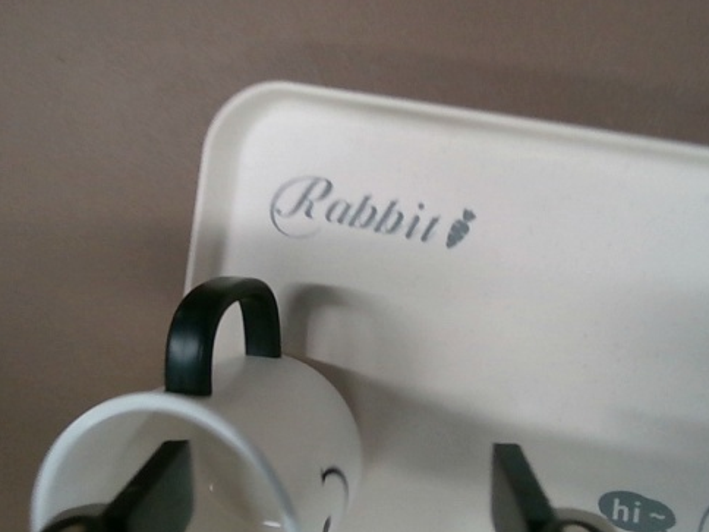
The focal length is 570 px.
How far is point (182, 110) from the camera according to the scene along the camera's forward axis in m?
0.258

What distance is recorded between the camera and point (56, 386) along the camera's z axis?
297 millimetres

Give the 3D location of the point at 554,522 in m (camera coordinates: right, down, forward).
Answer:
(0.040, 0.052, 0.113)

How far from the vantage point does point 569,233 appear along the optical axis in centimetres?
21.3

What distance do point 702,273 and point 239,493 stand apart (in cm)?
20.1

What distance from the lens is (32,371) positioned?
0.301 m

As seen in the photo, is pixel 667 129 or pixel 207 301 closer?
pixel 207 301

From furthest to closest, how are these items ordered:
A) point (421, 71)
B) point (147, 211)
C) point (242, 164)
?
point (147, 211) > point (242, 164) > point (421, 71)

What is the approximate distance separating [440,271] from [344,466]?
8.3 centimetres

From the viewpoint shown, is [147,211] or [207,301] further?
[147,211]

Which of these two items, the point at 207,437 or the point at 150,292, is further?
the point at 150,292

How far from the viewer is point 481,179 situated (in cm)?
22.0

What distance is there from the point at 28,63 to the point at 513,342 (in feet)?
0.863

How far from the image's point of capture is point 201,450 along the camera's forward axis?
231 millimetres

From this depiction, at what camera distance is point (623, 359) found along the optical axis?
212mm

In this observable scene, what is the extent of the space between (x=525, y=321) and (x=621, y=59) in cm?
10.4

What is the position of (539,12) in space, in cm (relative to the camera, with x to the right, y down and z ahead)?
(7.0, -9.5, 20.9)

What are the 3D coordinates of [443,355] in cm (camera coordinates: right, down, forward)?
(3.7, 3.7, 23.2)

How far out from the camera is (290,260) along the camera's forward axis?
9.75 inches

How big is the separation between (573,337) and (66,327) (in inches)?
9.52

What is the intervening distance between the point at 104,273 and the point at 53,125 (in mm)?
76

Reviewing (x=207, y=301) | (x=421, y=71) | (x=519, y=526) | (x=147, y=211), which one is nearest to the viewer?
(x=519, y=526)

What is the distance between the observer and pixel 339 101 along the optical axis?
0.234 metres
